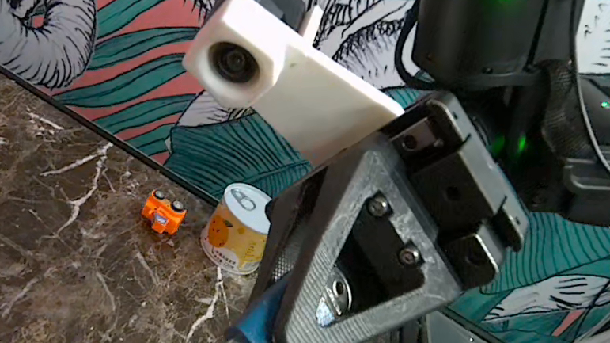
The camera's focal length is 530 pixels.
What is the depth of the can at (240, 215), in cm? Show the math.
Actual size ≈ 9.5 cm
Edges: (226, 271), (248, 185)
Apparent size = √((248 − 226)² + (271 − 185)²) = 89 px
Distance from the camera = focal length × actual size / apparent size = 530 × 9.5 / 89 = 56.6 cm
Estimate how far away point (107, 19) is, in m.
0.678
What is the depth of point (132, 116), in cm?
73.0
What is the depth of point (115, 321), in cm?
47.0
